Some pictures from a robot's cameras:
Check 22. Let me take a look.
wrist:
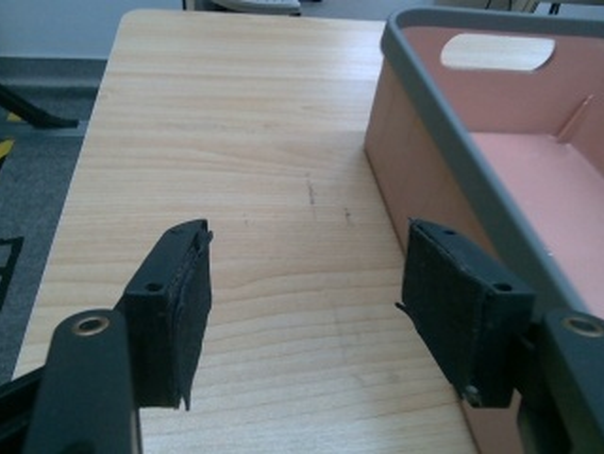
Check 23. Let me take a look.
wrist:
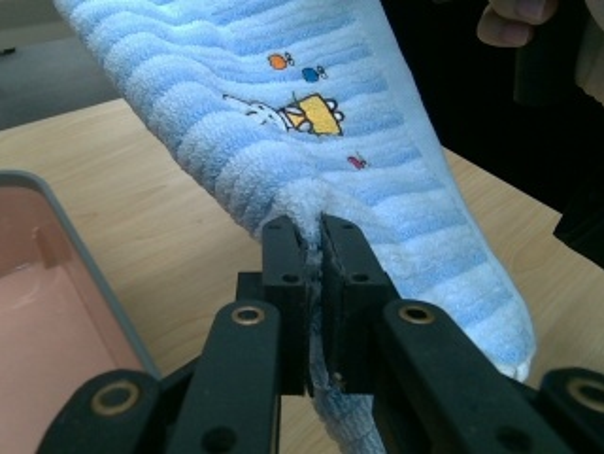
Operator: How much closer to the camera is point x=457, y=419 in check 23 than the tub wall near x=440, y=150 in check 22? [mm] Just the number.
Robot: 134
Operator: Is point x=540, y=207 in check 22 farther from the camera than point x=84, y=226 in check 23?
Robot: no
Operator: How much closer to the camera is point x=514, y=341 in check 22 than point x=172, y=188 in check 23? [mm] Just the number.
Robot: 326
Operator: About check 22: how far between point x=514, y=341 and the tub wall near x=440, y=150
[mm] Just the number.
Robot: 125
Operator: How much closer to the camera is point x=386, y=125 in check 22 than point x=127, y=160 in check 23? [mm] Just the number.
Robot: 163
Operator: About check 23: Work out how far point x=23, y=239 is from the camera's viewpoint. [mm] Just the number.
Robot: 291
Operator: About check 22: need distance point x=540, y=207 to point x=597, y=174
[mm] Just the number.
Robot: 70
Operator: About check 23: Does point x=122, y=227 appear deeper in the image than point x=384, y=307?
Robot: yes
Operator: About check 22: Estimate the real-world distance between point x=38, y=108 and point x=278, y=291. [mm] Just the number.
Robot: 1168
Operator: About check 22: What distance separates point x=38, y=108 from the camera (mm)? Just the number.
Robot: 1063
